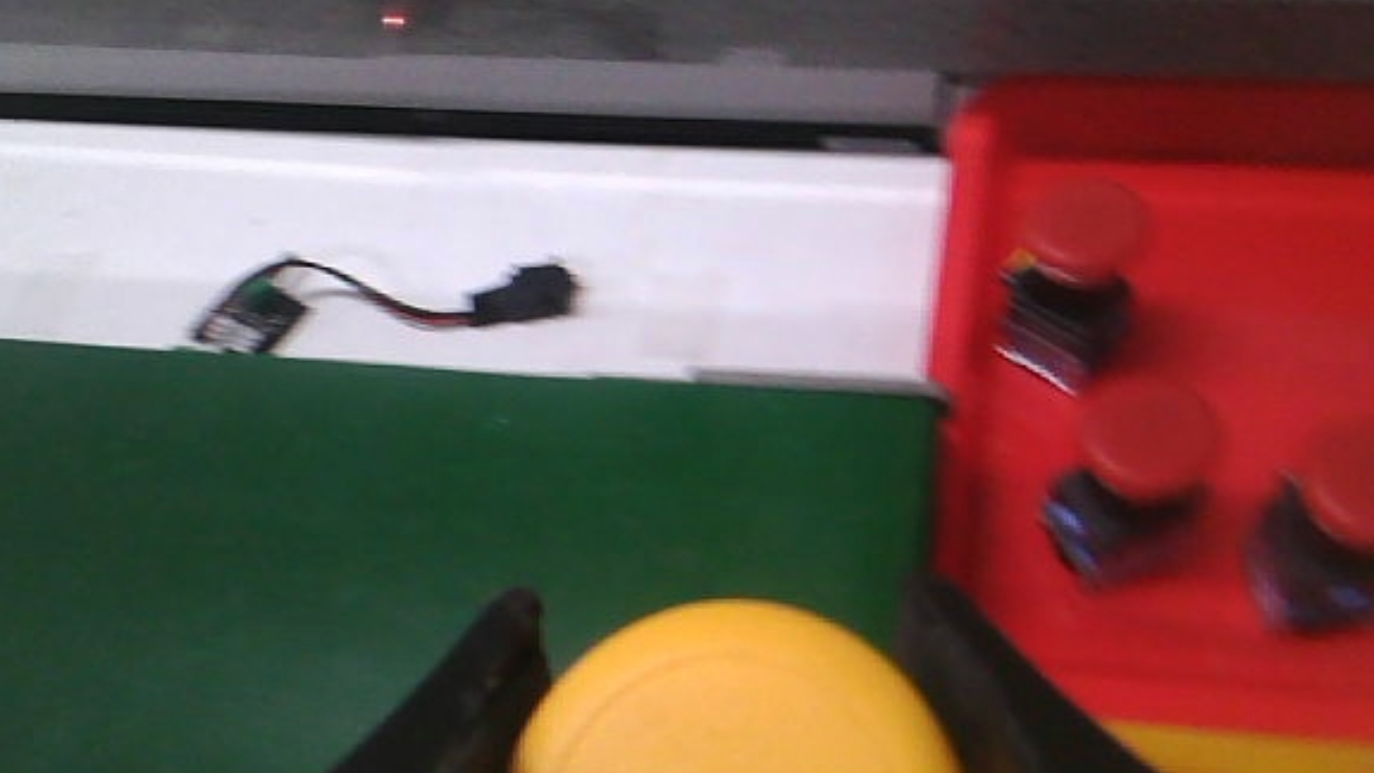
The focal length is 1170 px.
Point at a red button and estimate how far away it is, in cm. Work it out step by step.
Pixel: (1146, 428)
Edges: (1149, 378), (1149, 502)
Apparent size = 502 - 378 = 124 px
Actual size ≈ 3.5 cm
Distance = focal length * actual size / apparent size = 1170 * 3.5 / 124 = 33.0 cm
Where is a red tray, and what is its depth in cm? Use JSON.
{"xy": [1306, 275], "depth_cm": 42.7}
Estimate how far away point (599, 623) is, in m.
0.320
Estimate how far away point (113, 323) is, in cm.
48.9
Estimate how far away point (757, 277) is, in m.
0.461
